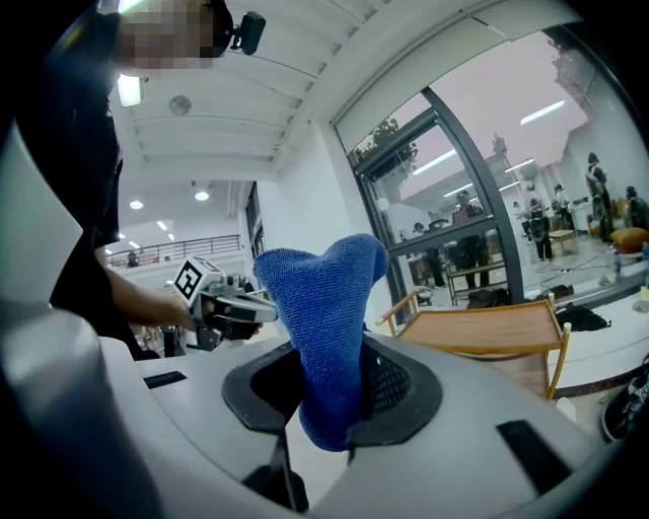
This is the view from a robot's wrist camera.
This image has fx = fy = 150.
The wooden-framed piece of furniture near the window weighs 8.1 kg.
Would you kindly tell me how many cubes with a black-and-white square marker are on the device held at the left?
There is one cube with a black-and-white square marker.
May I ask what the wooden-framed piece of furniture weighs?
8.1 kg
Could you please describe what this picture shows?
A gripper holds a blue fabric item in a bright white room, with a person on the left holding a similar-looking device and a wooden-framed piece of furniture near large windows.
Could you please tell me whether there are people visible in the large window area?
Yes, several people can be seen in the large window area.
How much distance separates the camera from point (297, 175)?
It's about 1.71 metres away.
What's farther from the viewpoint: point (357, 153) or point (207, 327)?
Probably point (357, 153).
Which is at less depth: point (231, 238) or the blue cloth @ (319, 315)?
The blue cloth @ (319, 315).
